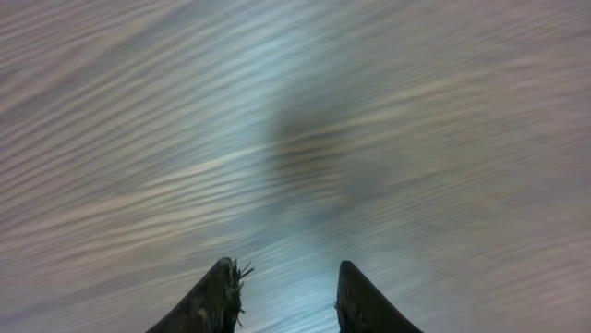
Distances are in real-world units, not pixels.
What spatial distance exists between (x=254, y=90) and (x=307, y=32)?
0.200 feet

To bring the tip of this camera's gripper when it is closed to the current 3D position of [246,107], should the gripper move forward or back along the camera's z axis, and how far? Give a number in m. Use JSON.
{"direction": "forward", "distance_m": 0.149}

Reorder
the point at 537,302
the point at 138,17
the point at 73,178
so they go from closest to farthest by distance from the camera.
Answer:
the point at 138,17
the point at 73,178
the point at 537,302

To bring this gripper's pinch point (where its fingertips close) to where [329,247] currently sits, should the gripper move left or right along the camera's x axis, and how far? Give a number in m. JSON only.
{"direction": "right", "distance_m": 0.033}

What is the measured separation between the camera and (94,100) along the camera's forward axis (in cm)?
24.1

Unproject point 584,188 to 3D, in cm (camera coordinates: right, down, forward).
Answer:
(25.6, 2.1, 26.1)

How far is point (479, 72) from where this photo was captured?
0.241 metres

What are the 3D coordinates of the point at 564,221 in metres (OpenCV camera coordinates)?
(0.245, 0.051, 0.267)

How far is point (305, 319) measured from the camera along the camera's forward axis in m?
0.284

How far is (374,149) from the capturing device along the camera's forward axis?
252mm

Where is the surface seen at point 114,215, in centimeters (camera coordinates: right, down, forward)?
(-15.6, 4.5, 26.1)

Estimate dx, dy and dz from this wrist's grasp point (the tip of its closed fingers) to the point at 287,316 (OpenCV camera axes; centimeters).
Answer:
(-0.5, 10.9, 18.9)

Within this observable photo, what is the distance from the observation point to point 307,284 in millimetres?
277

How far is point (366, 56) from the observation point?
23.7 centimetres

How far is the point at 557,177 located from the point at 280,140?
0.243 m

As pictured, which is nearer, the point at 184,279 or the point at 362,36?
the point at 362,36

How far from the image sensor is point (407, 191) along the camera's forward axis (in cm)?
26.0

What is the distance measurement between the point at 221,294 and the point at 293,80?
19.7cm

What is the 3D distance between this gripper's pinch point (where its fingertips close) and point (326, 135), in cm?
16.8

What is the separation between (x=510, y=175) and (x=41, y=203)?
0.408 meters

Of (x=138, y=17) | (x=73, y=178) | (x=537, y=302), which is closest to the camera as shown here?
(x=138, y=17)

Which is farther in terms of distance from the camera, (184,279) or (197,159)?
(184,279)

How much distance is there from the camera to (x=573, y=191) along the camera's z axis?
0.262 m

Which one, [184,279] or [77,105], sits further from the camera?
[184,279]

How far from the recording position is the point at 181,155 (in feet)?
0.823

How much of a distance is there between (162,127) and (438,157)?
23.3 centimetres

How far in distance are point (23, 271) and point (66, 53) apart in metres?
0.200
